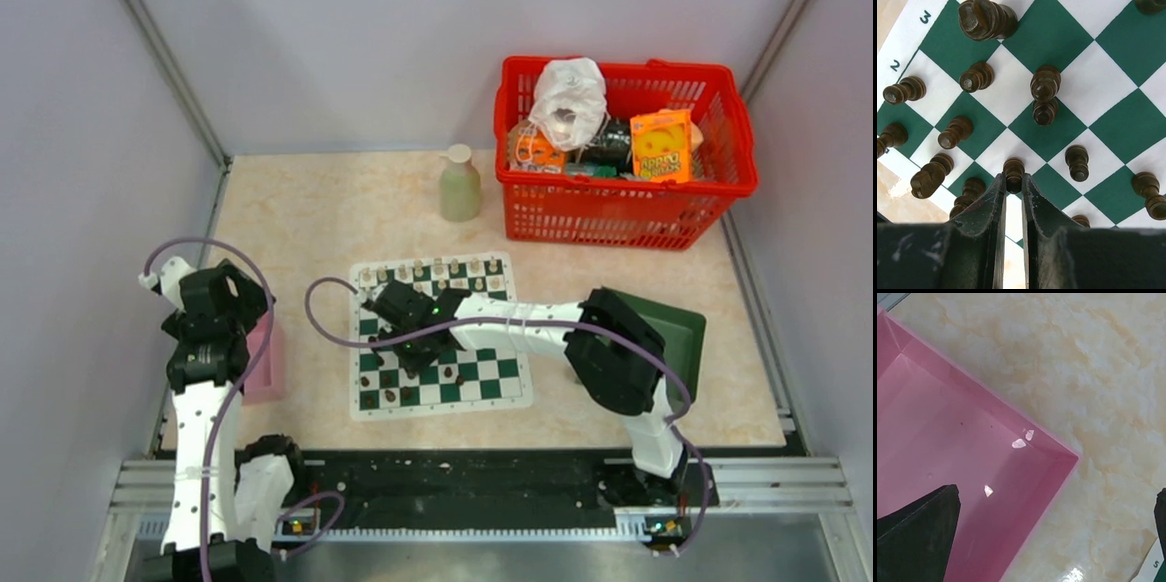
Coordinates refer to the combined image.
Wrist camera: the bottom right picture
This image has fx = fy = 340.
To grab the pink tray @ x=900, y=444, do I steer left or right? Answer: left
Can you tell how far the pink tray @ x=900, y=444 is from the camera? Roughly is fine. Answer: ~277 mm
